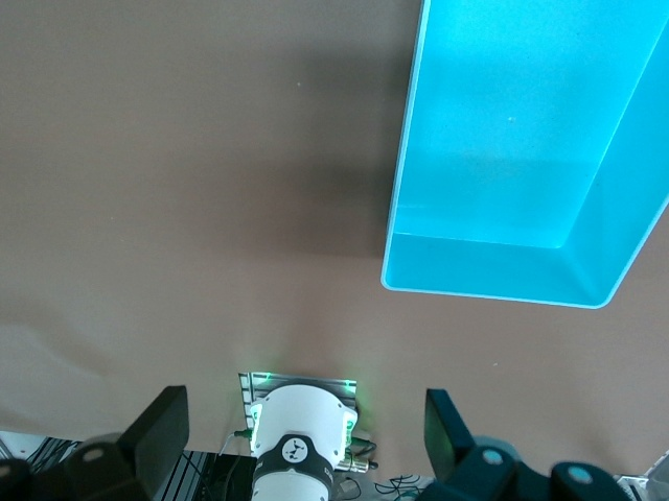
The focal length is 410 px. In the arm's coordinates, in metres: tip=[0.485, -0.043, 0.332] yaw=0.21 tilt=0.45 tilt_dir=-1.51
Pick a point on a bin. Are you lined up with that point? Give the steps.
Bin: pixel (492, 279)
Spot straight below the gripper: (344, 144)
Offset right in the picture: about 0.167 m
Offset up in the picture: about -0.125 m
Picture right, in the arm's axes = (cos(yaw), sin(yaw)) = (cos(0.21), sin(0.21)) = (0.978, 0.208)
Picture up, in the arm's axes = (-sin(yaw), cos(yaw)) = (-0.208, 0.978)
Move = offset right * picture right + offset up * picture up = 0.167 * (0.978, 0.208) + (-0.125) * (-0.208, 0.978) = (0.189, -0.088) m
New position = tip + move = (0.485, -0.043) + (0.189, -0.088) = (0.674, -0.131) m
Distance to move = sqrt(0.189^2 + (-0.088)^2) = 0.208 m
Lined up (within 0.02 m)? 0.208 >= 0.02, so no
